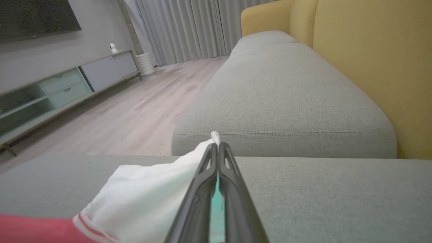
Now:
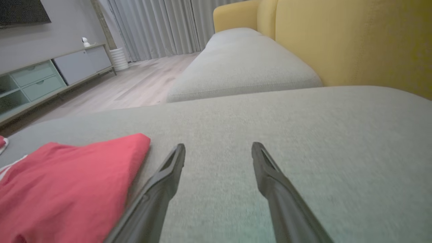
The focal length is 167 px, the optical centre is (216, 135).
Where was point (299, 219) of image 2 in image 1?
on the gripper
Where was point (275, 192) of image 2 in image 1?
on the gripper
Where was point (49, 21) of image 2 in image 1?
[79, 29]
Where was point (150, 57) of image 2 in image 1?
[175, 61]
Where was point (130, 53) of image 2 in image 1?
[157, 57]
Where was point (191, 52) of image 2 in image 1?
[217, 56]
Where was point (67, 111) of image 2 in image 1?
[90, 119]
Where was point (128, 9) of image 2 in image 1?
[156, 14]
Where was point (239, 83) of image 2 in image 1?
[267, 127]
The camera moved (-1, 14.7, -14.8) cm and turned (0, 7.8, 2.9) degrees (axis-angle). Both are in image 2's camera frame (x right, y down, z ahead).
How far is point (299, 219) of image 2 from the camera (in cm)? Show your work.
In image 1: it moves with the camera, so can't triangulate
Depth by eye ≈ 6.0 cm
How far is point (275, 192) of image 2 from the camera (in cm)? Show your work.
In image 1: it moves with the camera, so can't triangulate
Depth by eye ≈ 7.6 cm
